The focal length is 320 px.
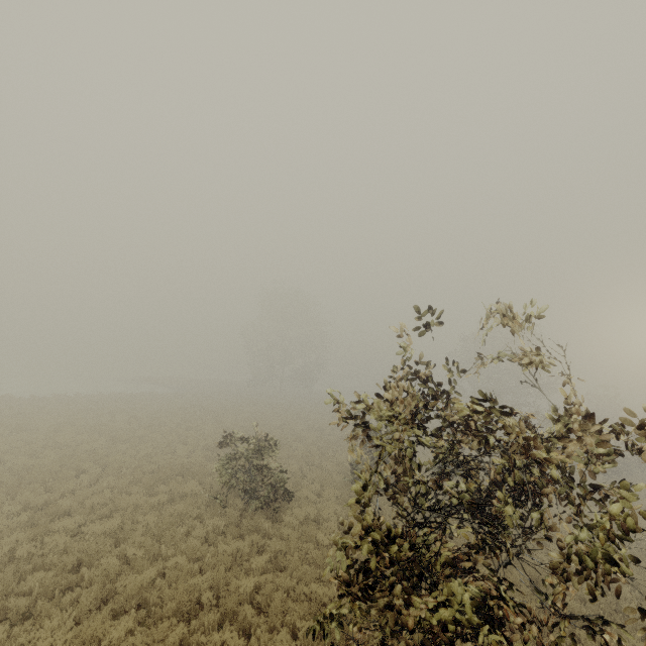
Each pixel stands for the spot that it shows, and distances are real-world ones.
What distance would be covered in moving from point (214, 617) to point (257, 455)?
231 inches

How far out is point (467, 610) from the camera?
3.39 metres

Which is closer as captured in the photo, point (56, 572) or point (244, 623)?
point (244, 623)

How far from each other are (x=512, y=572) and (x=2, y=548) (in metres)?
14.1

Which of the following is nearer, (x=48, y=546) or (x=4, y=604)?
(x=4, y=604)

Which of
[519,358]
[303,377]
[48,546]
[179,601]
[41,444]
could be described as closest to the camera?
[519,358]

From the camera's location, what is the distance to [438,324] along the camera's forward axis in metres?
4.22

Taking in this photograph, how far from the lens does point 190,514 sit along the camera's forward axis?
11.2m

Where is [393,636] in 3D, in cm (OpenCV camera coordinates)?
(102, 456, 470)

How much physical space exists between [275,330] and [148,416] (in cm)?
2969

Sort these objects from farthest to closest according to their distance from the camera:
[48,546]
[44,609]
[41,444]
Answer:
[41,444] → [48,546] → [44,609]

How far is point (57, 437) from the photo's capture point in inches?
678

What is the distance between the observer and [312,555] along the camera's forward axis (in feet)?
30.9

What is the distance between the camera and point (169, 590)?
7332 mm

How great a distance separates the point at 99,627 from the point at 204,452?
41.2 ft

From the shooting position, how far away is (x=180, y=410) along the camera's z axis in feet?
94.3

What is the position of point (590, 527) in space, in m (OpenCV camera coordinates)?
(2.44, 1.86, 2.94)

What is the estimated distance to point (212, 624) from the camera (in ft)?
23.1

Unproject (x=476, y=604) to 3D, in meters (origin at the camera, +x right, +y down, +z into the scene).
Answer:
(1.60, 2.92, 3.36)

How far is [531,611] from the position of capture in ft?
12.1

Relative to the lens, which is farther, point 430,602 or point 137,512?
point 137,512
